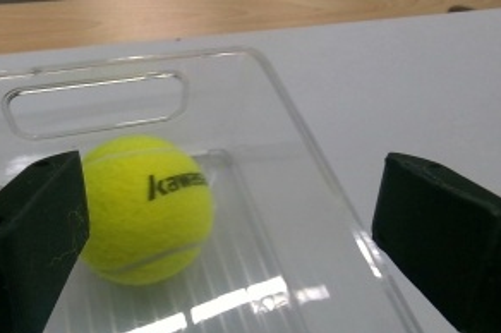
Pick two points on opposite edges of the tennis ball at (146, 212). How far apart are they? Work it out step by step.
Actual span ≈ 6.6 cm
Edge pixels: (145, 284), (148, 136)
Span in pixels = √((148 - 145)² + (284 - 136)²) = 148 px
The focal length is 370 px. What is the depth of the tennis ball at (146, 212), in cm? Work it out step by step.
Depth = focal length · actual span / span in pixels = 370 · 6.6 / 148 = 16.5 cm
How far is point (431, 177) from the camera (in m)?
0.08
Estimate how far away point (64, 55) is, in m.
0.28
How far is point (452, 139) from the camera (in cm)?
27.5
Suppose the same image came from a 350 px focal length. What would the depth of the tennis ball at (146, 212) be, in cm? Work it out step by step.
Depth = focal length · actual span / span in pixels = 350 · 6.6 / 148 = 15.6 cm
